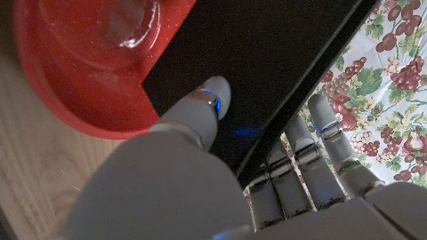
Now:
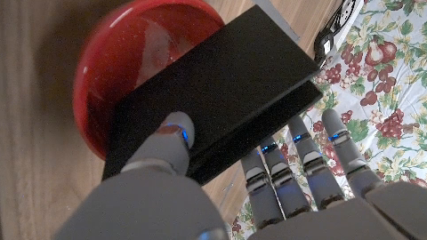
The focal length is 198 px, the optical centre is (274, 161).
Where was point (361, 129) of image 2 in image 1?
[374, 80]
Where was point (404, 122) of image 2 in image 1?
[423, 72]
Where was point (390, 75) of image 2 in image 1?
[415, 12]
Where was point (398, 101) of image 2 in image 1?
[420, 47]
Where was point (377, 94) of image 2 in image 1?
[397, 38]
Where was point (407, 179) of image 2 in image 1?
[417, 135]
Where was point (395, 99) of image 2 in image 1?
[417, 43]
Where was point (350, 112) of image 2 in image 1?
[363, 59]
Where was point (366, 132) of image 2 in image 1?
[378, 83]
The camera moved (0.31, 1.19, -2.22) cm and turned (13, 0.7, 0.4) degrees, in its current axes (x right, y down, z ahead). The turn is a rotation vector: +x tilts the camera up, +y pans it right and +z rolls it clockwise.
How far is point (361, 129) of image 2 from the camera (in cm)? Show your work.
Same point in image 1: (374, 80)
Lens distortion: small, but non-square pixels can throw off triangulation
Depth by eye: about 71.1 cm
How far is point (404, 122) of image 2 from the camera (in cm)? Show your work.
Same point in image 1: (423, 72)
Lens distortion: small, but non-square pixels can throw off triangulation
Depth by eye: about 65.5 cm
